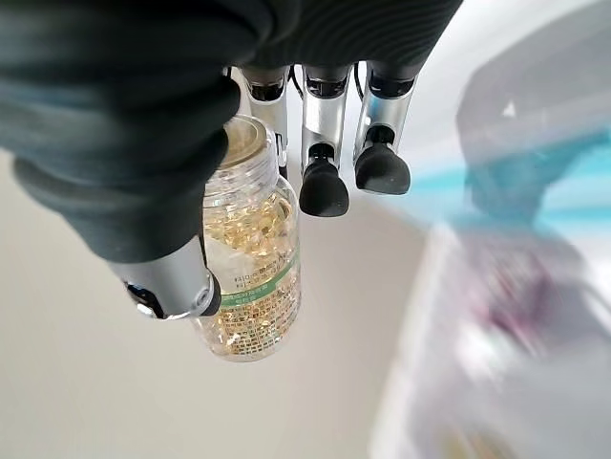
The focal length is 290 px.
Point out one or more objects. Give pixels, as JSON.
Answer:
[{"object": "bottle", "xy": [249, 288]}]

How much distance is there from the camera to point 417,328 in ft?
1.587
